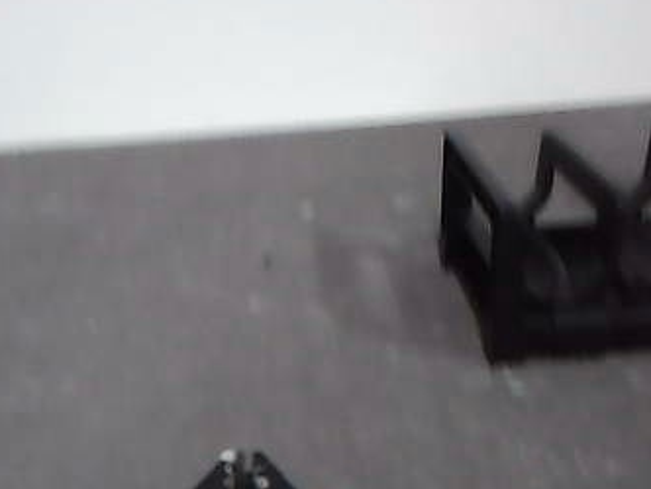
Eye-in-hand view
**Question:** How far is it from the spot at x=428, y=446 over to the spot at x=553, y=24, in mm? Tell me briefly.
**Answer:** I get 499 millimetres.

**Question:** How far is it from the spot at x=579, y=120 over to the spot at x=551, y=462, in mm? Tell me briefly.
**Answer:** I get 448 millimetres.

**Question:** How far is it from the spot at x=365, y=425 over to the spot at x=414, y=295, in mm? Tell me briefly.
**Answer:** I get 118 millimetres.

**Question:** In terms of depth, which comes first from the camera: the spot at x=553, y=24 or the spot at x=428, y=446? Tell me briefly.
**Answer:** Should be the spot at x=428, y=446.

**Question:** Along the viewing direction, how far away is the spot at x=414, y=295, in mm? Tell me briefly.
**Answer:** Its depth is about 474 millimetres.

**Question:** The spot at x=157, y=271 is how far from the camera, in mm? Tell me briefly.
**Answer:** Depth: 509 millimetres.

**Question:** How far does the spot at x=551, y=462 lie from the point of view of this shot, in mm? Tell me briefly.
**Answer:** Maybe 348 millimetres.

